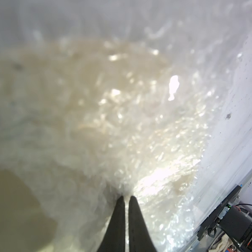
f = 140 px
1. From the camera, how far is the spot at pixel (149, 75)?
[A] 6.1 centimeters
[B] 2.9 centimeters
[A] 6.1 centimeters
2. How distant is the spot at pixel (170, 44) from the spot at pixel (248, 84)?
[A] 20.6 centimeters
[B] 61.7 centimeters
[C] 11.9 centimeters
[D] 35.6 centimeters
[C] 11.9 centimeters
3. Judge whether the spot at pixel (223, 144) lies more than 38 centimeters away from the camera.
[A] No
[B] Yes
[A] No
